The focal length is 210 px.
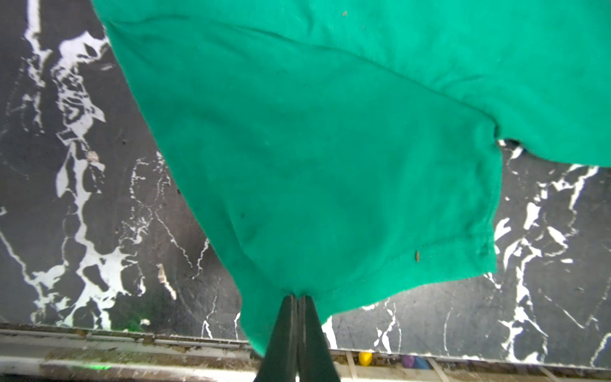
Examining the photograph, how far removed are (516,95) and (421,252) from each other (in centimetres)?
9.5

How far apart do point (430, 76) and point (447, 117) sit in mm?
23

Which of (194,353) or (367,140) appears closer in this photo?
(367,140)

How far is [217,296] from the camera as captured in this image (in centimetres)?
12.8

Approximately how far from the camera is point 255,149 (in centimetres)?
11.4

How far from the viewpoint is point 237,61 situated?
0.365ft

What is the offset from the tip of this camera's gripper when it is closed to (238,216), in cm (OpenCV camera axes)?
(-3.3, -3.5, 2.1)

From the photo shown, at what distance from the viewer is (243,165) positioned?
11.4cm

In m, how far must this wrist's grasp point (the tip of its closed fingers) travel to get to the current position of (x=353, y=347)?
0.066

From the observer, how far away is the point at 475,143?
0.117 meters

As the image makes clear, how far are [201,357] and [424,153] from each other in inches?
6.99

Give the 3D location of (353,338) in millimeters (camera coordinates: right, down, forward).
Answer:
(33, 88, 132)

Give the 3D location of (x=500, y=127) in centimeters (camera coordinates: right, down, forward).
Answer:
(11.0, -3.0, 11.7)

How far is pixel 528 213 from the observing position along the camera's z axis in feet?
0.409

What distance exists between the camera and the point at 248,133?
0.373ft

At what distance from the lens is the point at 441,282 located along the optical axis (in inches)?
5.06

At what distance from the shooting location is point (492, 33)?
0.113 metres

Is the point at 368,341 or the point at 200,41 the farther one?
the point at 368,341

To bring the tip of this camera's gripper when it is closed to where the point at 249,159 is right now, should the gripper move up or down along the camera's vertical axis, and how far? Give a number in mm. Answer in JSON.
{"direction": "up", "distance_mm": 64}

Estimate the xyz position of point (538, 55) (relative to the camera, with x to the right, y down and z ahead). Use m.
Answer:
(0.128, -0.065, 0.114)

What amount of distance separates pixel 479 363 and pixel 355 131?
0.159 m

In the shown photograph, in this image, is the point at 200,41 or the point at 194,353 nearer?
the point at 200,41

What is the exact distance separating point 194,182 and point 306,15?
100 millimetres

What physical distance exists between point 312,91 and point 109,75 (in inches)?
4.33

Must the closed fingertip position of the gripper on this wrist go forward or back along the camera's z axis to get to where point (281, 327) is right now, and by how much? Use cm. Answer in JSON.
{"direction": "back", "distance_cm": 2.2}
